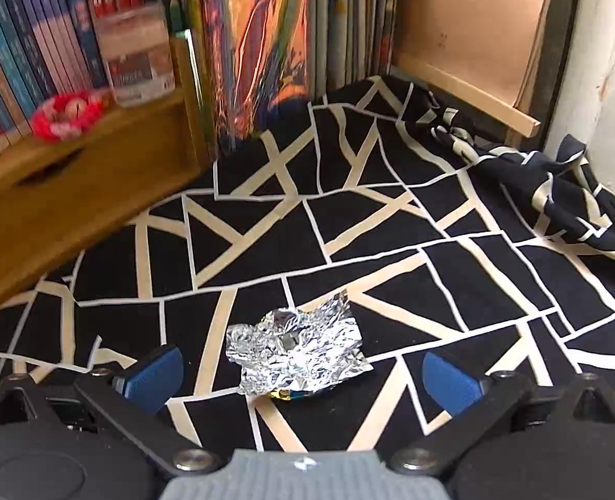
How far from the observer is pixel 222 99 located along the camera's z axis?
0.267 metres

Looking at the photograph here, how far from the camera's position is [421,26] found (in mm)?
306

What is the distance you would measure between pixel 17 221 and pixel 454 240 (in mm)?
309

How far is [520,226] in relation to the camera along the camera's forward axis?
260 millimetres

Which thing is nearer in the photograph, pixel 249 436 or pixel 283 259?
pixel 249 436

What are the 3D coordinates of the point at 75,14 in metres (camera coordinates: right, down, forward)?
(-0.172, -0.176, 0.208)

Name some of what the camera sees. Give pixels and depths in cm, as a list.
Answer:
- black-and-cream patterned cloth (414,217): 27.1 cm
- low wooden shelf (53,186): 23.0 cm
- crumpled foil scrap (298,354): 18.2 cm
- jar (136,57): 21.4 cm
- brown board (466,20): 26.8 cm

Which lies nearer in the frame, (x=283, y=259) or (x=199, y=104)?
(x=283, y=259)

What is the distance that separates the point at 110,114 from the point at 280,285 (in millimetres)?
167

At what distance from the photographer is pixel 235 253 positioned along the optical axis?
0.808ft

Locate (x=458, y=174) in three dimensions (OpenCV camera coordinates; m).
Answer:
(0.126, -0.064, 0.300)

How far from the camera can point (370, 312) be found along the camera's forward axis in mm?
209

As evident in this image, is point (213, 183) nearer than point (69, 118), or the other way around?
point (69, 118)

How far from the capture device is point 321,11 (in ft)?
0.911

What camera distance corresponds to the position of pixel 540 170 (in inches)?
9.87

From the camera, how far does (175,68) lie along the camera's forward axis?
0.804ft

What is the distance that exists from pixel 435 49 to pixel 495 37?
6.5 centimetres

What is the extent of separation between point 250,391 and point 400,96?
0.286m
